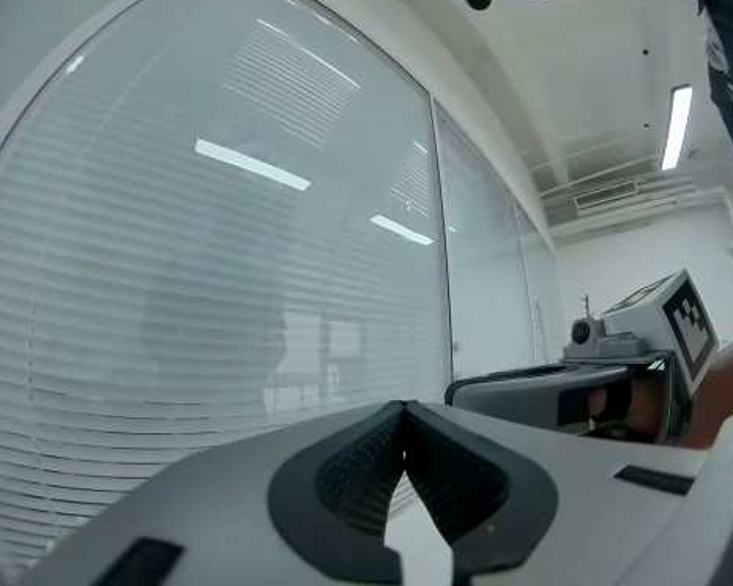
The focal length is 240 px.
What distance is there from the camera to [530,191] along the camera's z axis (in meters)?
2.119

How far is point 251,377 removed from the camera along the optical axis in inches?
14.62

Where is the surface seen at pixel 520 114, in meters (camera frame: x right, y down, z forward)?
(1.454, -1.772, 1.673)

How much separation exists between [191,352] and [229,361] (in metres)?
0.060

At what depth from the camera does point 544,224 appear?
2.307 metres

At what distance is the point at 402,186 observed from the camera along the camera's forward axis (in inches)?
26.55

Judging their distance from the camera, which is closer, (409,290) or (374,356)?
(374,356)

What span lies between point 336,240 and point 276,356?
0.263 m

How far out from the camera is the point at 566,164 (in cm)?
198.9

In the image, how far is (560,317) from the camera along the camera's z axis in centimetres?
212.6

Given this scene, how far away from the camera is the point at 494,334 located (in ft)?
2.962

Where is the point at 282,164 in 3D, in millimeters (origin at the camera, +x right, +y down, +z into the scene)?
(-176, -260, 445)

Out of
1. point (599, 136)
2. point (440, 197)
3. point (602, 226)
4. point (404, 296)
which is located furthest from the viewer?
point (602, 226)

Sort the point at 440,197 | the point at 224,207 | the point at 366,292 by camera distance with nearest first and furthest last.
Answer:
the point at 224,207
the point at 366,292
the point at 440,197

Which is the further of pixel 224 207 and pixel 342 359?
pixel 342 359

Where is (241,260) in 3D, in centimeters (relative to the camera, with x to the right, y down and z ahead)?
(-21.1, -5.3, 38.4)

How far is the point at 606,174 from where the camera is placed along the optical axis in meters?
1.847

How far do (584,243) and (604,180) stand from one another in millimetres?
888

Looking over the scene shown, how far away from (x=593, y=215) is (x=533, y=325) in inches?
88.20

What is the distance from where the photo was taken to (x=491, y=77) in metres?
1.450

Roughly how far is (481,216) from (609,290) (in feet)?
8.772

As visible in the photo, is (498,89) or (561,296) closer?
(498,89)

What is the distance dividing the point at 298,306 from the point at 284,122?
40.5 cm
